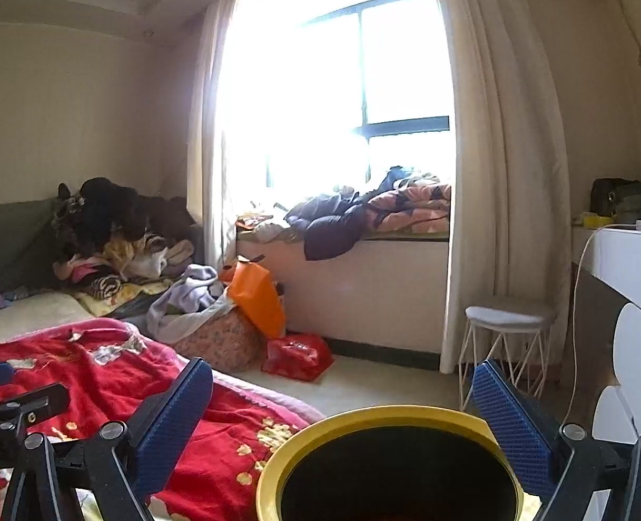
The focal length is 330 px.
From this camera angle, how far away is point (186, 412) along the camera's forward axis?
0.295ft

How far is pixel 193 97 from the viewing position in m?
1.934

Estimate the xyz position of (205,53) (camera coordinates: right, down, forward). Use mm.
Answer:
(-851, -1487, 1882)

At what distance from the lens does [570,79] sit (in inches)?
36.05

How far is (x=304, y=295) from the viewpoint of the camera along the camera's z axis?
182.8 centimetres

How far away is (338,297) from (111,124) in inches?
92.46

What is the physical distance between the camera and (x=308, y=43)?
2.422 m

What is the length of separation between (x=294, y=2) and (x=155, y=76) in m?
1.440

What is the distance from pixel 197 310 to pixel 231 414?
1241 mm

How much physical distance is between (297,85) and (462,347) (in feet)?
7.992

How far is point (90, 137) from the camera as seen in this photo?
6.509 ft

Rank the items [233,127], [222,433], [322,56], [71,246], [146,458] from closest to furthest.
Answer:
[146,458] < [222,433] < [71,246] < [233,127] < [322,56]

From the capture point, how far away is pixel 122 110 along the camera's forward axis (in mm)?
2210

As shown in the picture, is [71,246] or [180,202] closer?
[71,246]

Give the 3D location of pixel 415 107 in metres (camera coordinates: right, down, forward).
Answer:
(0.657, -1.102, 2.057)

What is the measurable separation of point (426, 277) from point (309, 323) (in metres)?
0.732

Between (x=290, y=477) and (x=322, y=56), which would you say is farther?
(x=322, y=56)

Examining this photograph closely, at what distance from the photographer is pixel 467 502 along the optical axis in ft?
0.909

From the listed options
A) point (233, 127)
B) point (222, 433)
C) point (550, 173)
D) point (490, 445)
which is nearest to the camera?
point (490, 445)

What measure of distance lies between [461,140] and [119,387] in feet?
4.177

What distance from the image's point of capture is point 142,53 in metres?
2.256

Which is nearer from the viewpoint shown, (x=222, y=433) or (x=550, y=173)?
(x=222, y=433)

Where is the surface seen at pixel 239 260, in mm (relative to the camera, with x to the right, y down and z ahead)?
(-432, -2, 1690)
